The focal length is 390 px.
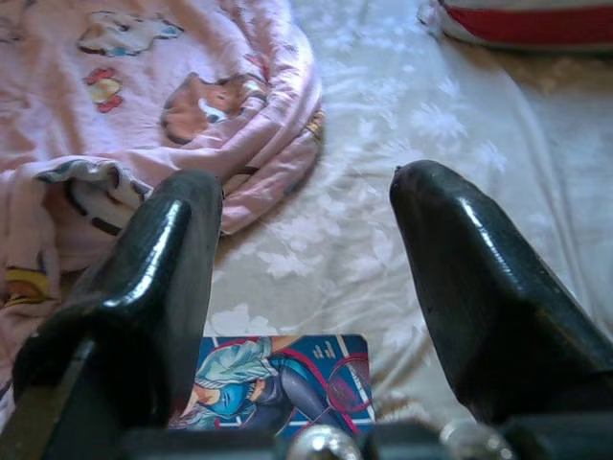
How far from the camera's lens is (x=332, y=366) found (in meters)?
0.34

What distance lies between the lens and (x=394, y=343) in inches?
14.57

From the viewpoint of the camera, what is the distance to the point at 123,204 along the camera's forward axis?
38.6 cm

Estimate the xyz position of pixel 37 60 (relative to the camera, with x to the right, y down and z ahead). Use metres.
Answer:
(-0.449, -0.279, 0.641)

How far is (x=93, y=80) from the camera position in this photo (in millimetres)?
620

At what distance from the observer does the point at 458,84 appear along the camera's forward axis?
65.8 centimetres

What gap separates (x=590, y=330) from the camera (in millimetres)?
61

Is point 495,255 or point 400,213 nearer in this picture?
point 495,255

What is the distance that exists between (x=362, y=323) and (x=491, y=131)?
1.256ft

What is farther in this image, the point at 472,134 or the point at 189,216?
the point at 472,134

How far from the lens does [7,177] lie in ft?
1.16

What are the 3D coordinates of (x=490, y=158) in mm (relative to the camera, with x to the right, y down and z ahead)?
(263, -97, 541)

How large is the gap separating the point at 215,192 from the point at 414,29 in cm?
83.6

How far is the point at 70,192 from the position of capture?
368 millimetres

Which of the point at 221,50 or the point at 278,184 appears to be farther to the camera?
the point at 221,50

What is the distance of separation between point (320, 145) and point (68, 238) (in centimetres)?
33.3

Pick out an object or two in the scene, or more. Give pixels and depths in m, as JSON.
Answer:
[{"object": "comic book", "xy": [277, 379], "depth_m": 0.339}]

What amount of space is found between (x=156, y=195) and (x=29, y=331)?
379mm
